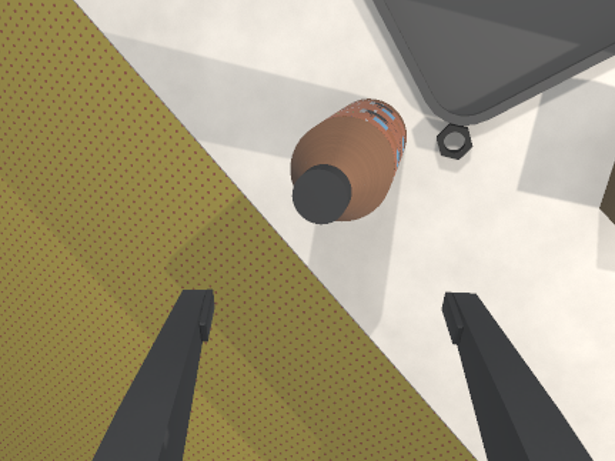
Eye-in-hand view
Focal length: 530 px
Compute the depth of the bottle at (353, 156) in camera coordinates.

About 30.2 centimetres.

What distance separates the nut at (458, 152) from the camera?

The camera is 43.1 centimetres from the nut at (458, 152).

what is distance of the spot at (266, 90) to the camera

The spot at (266, 90) sits about 46.5 centimetres away.

what depth is the spot at (193, 100) at

Estimated at 48.4 centimetres.

Identify whichever of the spot at (578, 199) and the spot at (317, 438) lies farther from the camera.

The more distant is the spot at (317, 438).

distance camera the spot at (40, 126)

Estimated at 144.4 centimetres.

distance camera the spot at (454, 194)

The spot at (454, 194) sits about 45.6 centimetres away.

